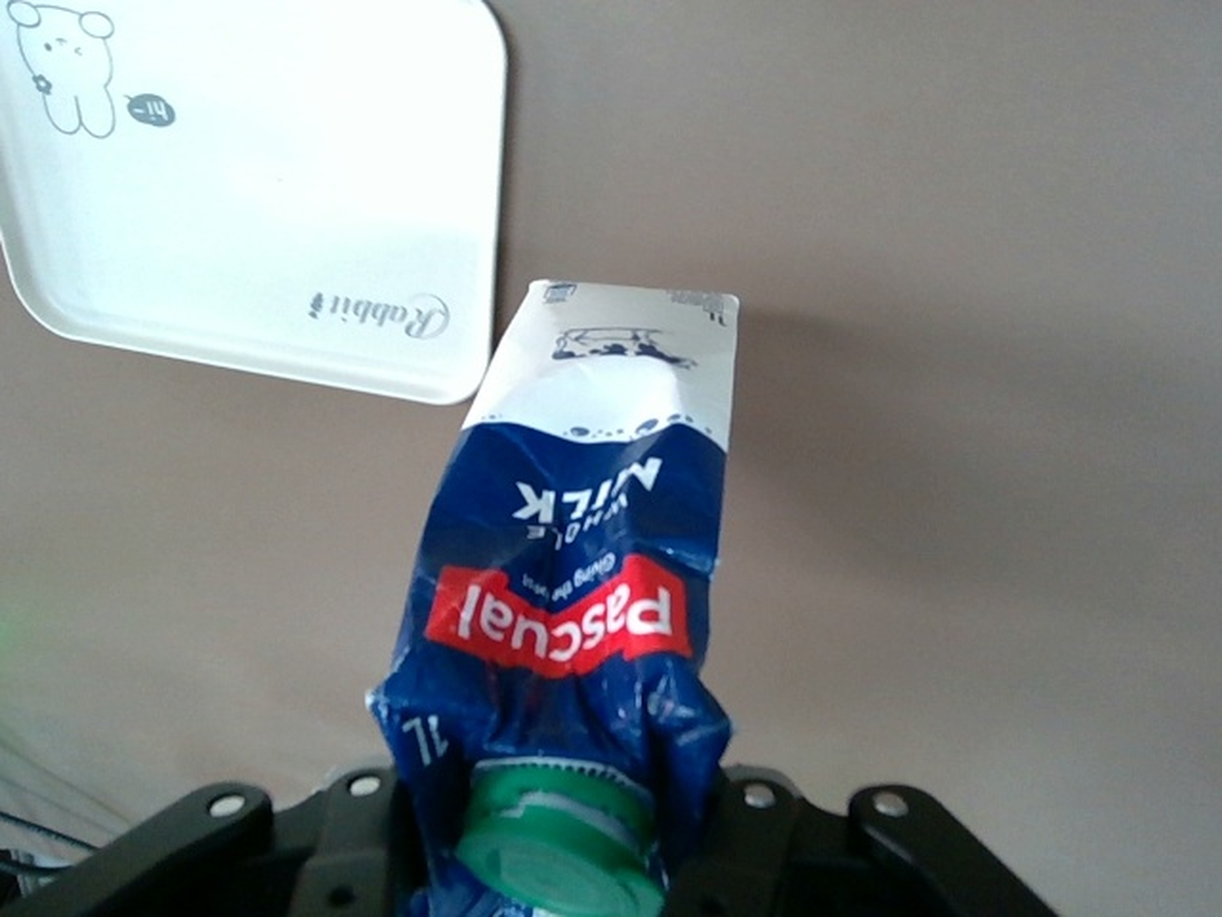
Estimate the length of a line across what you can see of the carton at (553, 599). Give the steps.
Physical size ≈ 5.3 cm
Endpoints: (409, 597), (709, 602)
Size in pixels = sqrt((709 - 409)^2 + (602 - 597)^2) = 300 px
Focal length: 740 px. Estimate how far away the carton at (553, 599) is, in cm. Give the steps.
Distance from the camera = focal length * physical size / size in pixels = 740 * 5.3 / 300 = 13.1 cm
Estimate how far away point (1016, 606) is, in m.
0.46
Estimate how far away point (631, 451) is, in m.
0.16
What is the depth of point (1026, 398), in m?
0.40
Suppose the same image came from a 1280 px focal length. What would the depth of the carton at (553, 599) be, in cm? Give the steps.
Distance from the camera = focal length * physical size / size in pixels = 1280 * 5.3 / 300 = 22.6 cm
